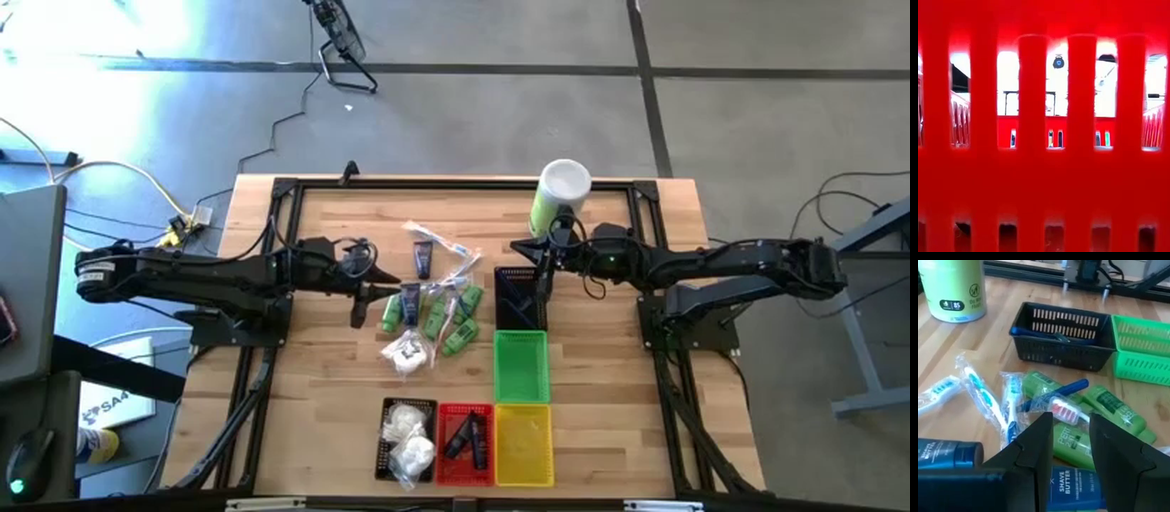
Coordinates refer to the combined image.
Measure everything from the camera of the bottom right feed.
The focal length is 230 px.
Q1. In the photo, does the dark blue tube at column 931, row 454 appear to the left of the hand? Write 1 for yes and 0 for no.
A1. 1

Q2. Would moving the gripper 200mm in its pointing direction leave it still before the dark blue tube at column 931, row 454? Write 1 for yes and 0 for no.
A2. 0

